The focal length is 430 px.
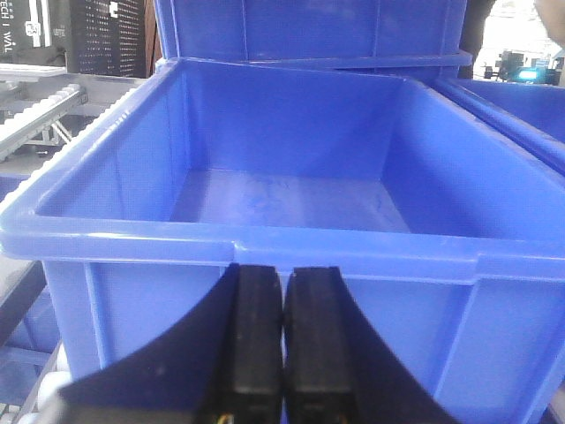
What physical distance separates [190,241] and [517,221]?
0.276m

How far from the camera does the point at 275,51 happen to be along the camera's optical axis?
64.7cm

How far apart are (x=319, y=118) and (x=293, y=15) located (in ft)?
0.497

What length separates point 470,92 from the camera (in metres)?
0.567

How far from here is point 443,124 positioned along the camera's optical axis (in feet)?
1.621

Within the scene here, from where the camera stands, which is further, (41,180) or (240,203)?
(240,203)

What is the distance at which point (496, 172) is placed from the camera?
388 mm

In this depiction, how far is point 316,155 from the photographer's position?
683mm

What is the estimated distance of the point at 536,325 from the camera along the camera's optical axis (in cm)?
26.1

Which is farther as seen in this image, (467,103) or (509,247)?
(467,103)

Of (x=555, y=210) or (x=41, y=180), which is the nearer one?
(x=41, y=180)

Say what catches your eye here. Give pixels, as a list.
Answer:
- dark panel (31, 30)

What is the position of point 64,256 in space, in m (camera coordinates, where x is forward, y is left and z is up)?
(0.213, 0.101, -0.031)

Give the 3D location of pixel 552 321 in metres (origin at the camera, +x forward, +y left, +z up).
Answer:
(0.261, -0.167, -0.077)

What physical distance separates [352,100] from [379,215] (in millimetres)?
174

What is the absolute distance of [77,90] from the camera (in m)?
1.051

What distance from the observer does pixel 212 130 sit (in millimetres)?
659

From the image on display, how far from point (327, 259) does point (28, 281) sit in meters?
0.352
